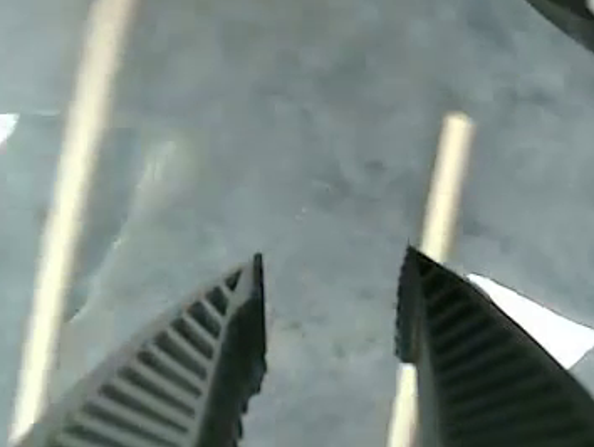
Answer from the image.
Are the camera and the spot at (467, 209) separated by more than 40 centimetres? no
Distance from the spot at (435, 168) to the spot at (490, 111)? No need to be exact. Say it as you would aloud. two centimetres
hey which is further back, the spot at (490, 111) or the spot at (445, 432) the spot at (490, 111)
